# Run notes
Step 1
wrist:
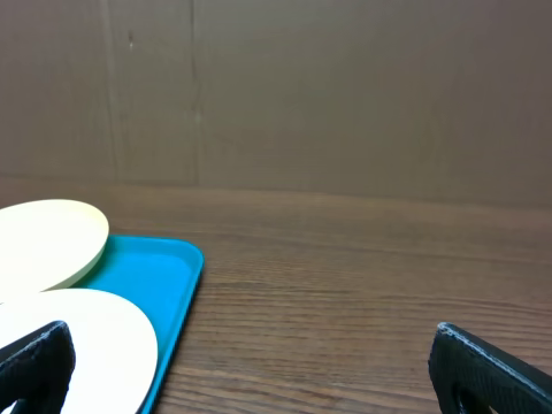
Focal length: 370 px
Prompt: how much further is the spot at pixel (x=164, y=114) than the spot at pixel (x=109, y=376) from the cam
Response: around 313 millimeters

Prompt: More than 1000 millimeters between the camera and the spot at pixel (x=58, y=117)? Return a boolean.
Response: false

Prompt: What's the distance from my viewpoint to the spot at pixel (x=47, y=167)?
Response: around 649 millimeters

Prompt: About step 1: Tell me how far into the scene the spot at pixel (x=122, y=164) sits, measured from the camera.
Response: around 637 millimeters

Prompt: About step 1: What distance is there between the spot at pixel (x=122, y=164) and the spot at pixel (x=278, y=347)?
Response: around 456 millimeters

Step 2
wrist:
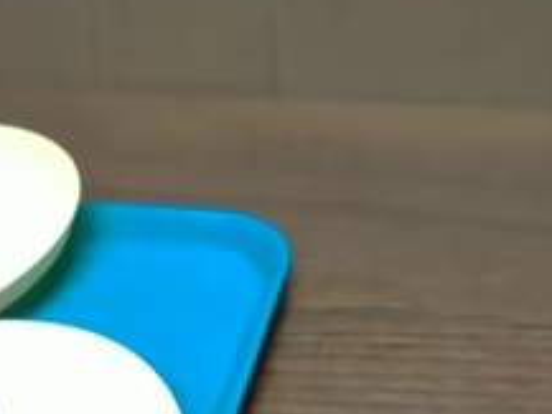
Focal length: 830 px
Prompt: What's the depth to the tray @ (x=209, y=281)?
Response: around 435 millimeters

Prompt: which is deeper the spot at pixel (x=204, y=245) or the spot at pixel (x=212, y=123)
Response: the spot at pixel (x=212, y=123)

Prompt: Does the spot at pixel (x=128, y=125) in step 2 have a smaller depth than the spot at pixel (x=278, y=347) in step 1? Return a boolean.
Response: false

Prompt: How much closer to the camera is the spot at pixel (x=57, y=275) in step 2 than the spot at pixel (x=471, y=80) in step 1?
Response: 99 millimeters

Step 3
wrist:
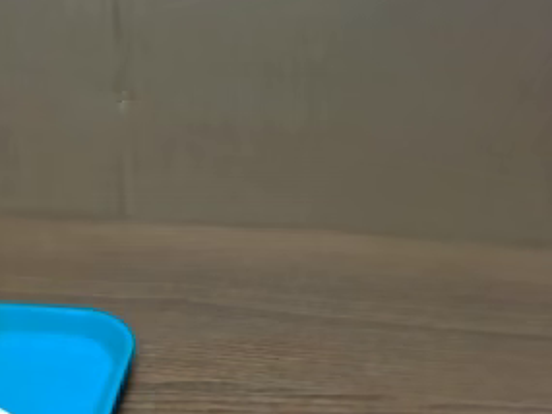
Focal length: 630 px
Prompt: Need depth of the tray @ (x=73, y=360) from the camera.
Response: around 404 millimeters

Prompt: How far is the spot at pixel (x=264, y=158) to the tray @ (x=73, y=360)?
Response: around 285 millimeters

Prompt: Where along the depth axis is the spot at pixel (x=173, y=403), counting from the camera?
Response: around 378 millimeters

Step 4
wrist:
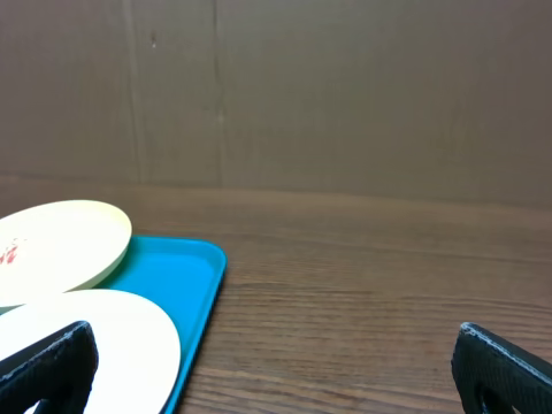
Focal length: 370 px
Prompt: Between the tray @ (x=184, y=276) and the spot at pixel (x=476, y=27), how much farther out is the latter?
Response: around 92 millimeters

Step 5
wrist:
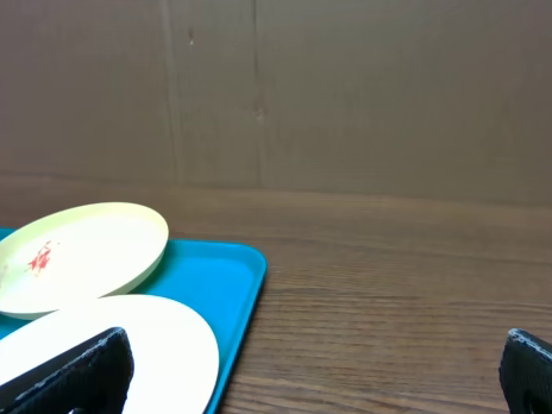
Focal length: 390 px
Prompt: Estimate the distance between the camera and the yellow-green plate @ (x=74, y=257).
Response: around 463 millimeters

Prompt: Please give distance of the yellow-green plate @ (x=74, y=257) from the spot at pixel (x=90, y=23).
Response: around 369 millimeters

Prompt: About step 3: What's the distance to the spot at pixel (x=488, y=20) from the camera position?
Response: around 564 millimeters

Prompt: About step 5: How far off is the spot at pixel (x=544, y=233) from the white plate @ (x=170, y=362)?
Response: around 482 millimeters

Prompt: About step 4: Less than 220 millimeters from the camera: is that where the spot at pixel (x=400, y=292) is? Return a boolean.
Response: false

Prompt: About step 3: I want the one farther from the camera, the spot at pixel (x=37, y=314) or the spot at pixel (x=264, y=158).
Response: the spot at pixel (x=264, y=158)

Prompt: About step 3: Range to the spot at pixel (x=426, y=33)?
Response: around 569 millimeters

